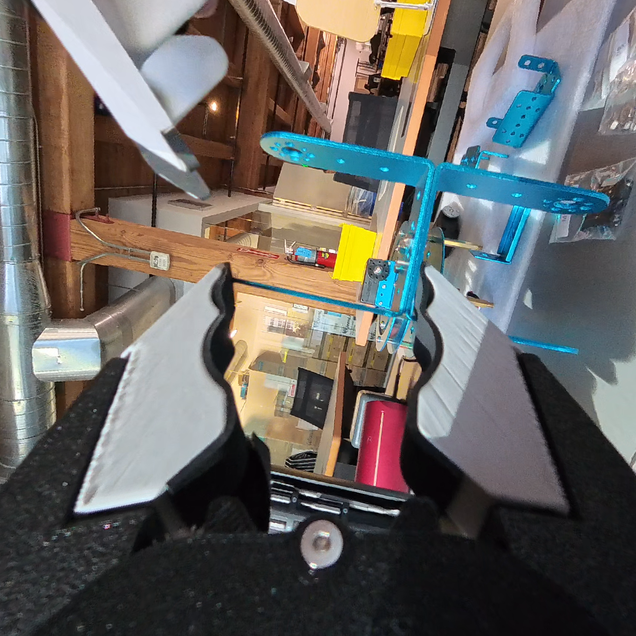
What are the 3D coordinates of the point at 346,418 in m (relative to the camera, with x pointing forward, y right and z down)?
(1.753, 0.139, 0.457)

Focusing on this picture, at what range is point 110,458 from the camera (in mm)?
69

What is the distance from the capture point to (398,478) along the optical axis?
16.26 inches

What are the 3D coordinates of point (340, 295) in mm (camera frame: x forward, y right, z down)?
(2628, 165, -167)

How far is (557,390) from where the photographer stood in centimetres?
8.0

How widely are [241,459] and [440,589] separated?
4.1cm

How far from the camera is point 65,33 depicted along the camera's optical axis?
0.120 meters

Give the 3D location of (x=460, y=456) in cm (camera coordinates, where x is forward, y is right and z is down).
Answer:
(6.8, 2.6, 2.5)

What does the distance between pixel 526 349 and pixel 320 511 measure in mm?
175

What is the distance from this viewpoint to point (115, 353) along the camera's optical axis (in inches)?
115.74

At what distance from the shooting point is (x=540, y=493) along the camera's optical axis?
6.2 centimetres

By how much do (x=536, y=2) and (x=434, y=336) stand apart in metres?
0.373

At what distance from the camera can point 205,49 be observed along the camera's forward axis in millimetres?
175

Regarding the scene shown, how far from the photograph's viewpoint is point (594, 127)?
0.208m

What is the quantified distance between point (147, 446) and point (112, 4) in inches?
5.91

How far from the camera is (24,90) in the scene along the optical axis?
2087mm

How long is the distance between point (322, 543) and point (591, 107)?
275mm
